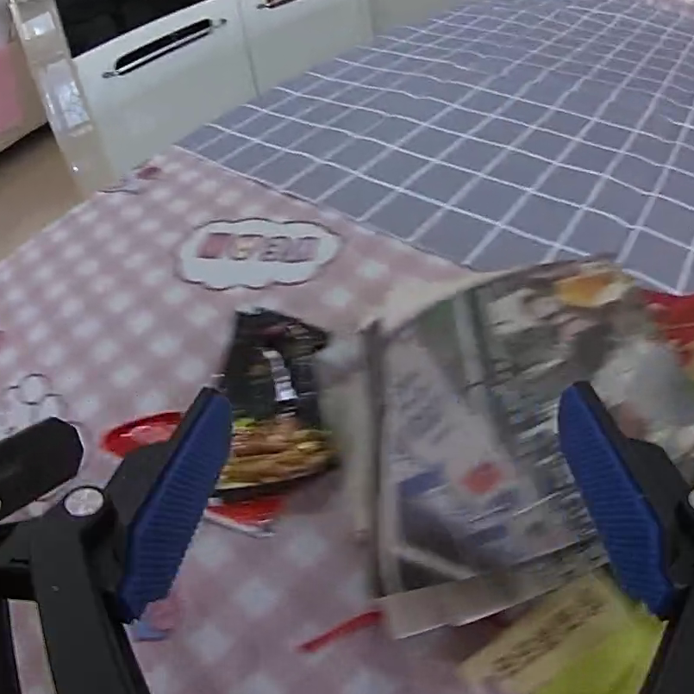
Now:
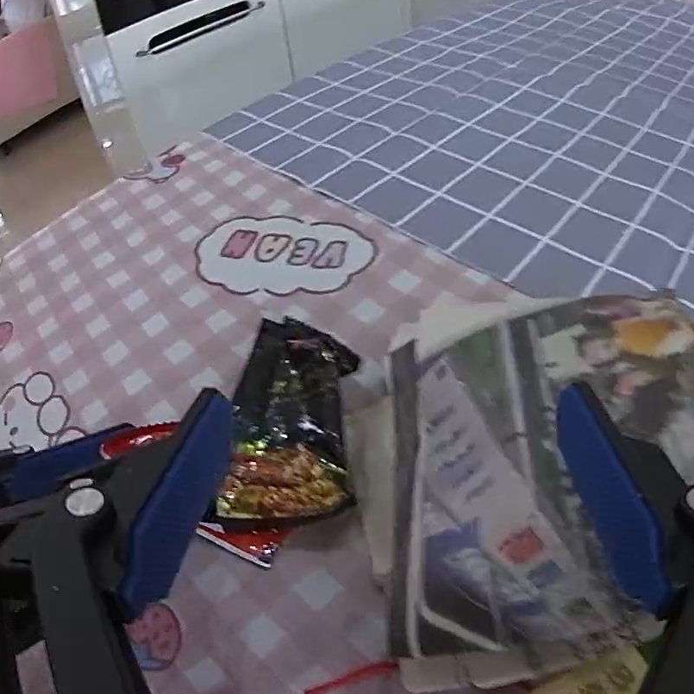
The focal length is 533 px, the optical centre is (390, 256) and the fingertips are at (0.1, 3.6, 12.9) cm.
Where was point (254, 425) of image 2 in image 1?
[238, 406]
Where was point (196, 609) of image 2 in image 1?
[195, 578]
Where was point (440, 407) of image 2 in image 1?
[405, 372]
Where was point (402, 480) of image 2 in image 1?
[374, 441]
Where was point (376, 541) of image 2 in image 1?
[356, 499]
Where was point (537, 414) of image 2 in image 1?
[490, 365]
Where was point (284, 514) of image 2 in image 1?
[272, 479]
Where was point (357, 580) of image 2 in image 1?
[341, 536]
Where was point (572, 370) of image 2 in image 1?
[519, 325]
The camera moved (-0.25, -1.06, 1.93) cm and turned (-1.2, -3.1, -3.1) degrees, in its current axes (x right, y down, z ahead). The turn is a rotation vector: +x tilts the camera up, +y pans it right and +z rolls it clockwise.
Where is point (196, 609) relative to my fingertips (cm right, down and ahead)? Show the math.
Match in image 1: (195, 578)
Lens distortion: too large to triangulate
Depth ~ 13.6 cm
Right of the camera ~ -6.3 cm
Down from the camera ~ 11.4 cm
From the fingertips = (right, down, depth) - fingertips = (-6.3, 11.4, 13.6) - (0.1, 3.6, 12.9) = (-6.4, 7.8, 0.7) cm
If I closed now, would that point be between the fingertips? no
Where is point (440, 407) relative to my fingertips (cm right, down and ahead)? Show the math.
Match in image 1: (405, 372)
Lens distortion: small
Without the rotation = (405, 372) rotated by (1.2, 3.1, 3.1) degrees = (428, 362)
Parallax in y = 362 - 407 = -45 px
Pixels from centre = 362 - 256 = 106 px
Depth = (focal length * move down - pixels from centre * move ahead) / parallax = (533 * (-1.06) - 106 * 1.93) / (-45) = (-564.98 - 204.58) / (-45) = -769.56 / (-45) = 17.1 cm
Right of the camera ~ 1.6 cm
Down from the camera ~ 5.0 cm
From the fingertips = (right, down, depth) - fingertips = (1.6, 5.0, 17.1) - (0.1, 3.6, 12.9) = (1.5, 1.4, 4.2) cm
If I closed now, would that point be between the fingertips? no
